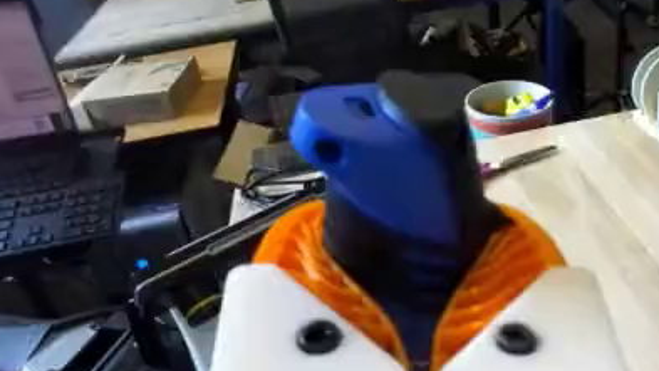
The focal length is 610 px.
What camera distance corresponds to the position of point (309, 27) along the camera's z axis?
162.2 centimetres

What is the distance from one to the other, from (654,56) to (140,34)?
152.1cm

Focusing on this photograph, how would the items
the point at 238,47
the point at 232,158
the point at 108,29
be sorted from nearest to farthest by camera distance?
the point at 232,158, the point at 238,47, the point at 108,29

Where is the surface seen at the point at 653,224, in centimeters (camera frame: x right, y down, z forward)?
(38.5, 4.7, 69.2)

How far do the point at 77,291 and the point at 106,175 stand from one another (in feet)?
0.611

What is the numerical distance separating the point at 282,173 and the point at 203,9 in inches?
50.19

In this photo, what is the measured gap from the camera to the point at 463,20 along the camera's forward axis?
7.473ft

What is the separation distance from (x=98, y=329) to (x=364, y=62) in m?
1.301

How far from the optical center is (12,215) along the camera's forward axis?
981mm

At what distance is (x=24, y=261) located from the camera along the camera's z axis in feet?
2.994

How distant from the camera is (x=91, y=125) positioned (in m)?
1.358

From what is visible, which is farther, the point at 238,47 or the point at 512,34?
the point at 512,34

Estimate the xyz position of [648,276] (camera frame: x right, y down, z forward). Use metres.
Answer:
(0.342, 0.098, 0.627)

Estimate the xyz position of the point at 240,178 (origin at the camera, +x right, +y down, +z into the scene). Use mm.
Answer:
(-145, -12, 1053)

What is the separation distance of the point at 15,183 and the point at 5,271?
0.652 feet

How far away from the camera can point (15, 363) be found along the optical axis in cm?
43.8

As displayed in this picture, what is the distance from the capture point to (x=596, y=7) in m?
3.210

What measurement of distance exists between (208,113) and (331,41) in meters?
0.463

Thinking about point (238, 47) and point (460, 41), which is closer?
point (238, 47)

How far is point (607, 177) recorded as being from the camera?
78.3 cm

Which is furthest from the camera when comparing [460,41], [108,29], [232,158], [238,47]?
[460,41]

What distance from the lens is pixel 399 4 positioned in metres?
1.642

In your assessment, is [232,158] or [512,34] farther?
[512,34]
